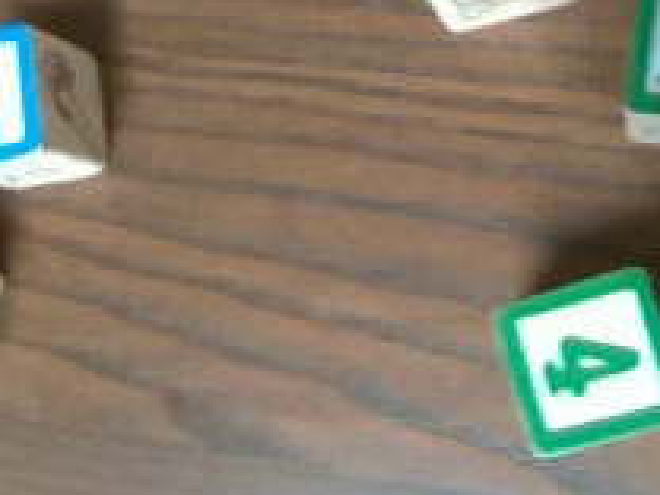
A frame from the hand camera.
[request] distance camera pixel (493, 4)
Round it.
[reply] 22 centimeters
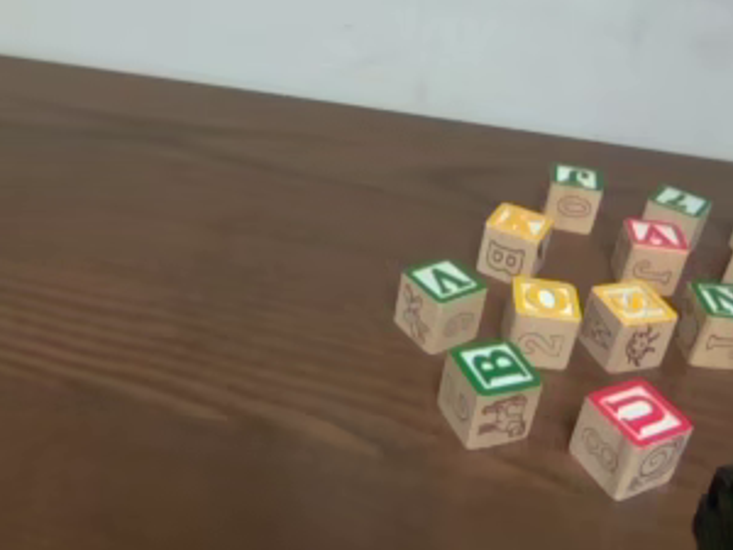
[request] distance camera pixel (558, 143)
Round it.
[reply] 60 centimeters
